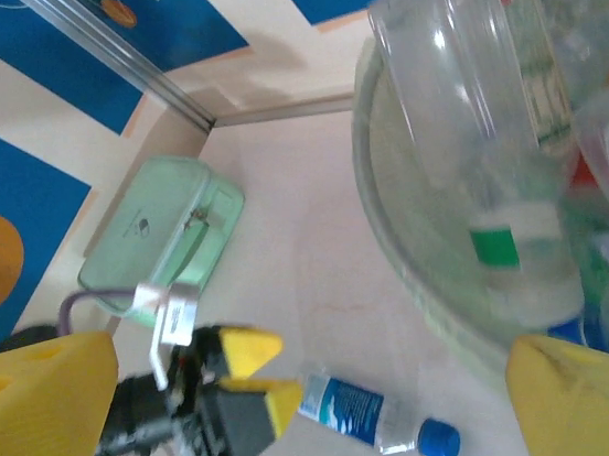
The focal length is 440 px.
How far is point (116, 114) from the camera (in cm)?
79.7
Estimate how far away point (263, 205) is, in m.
0.67
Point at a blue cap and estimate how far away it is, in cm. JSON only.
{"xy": [438, 438], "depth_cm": 33.4}
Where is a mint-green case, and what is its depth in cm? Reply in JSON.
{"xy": [169, 229], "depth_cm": 62.0}
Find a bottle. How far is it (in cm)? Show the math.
Location: (380, 420)
Edges: (368, 443), (390, 397)
Size in the image = √((390 − 368)² + (443 − 397)²) = 51 px
Physical size ≈ 4.1 cm
Distance from the camera = focal length × physical size ÷ size in the image = 440 × 4.1 ÷ 51 = 35.4 cm
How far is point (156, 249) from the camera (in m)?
0.62
